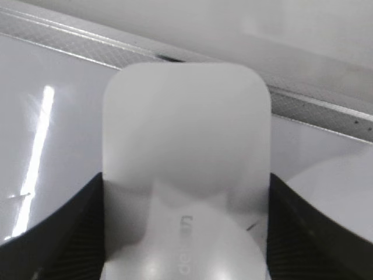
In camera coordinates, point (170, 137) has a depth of ten centimetres.
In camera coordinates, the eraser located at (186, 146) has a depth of ten centimetres.
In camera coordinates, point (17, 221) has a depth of fifteen centimetres.
